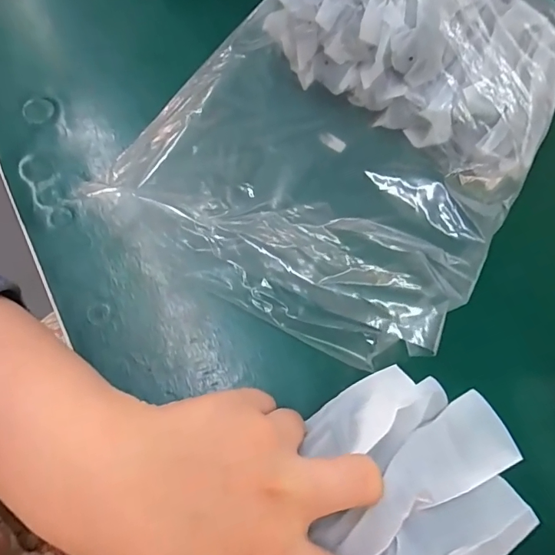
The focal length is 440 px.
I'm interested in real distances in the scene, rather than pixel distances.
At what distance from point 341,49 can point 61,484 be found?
0.971 feet

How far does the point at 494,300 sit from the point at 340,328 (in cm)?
56.9

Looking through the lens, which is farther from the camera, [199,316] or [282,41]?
[282,41]

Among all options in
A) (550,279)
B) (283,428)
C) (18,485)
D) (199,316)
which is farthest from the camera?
(550,279)

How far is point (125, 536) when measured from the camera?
0.17 meters

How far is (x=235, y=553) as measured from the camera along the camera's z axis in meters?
0.18

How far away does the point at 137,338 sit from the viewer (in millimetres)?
261

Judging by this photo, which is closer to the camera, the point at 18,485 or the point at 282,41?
the point at 18,485

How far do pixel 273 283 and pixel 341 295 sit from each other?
0.08 metres

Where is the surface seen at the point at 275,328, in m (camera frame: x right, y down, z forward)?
(-0.001, 0.031, 0.272)

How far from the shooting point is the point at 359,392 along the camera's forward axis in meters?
0.23

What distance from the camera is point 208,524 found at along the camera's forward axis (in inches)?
6.90

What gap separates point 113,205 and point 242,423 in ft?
0.56

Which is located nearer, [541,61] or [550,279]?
[541,61]

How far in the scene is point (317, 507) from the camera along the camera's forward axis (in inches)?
7.51

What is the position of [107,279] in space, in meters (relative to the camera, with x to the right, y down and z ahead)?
(-0.105, 0.001, 0.269)

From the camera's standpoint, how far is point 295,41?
29.6 cm

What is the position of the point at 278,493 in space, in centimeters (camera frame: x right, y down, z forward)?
(0.0, 8.7, 18.6)

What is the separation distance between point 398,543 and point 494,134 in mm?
241

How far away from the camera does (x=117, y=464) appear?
6.70 inches

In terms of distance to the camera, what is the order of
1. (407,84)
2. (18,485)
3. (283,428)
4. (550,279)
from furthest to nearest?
(550,279)
(407,84)
(283,428)
(18,485)

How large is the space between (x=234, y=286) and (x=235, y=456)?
114 mm

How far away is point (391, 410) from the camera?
0.734 ft
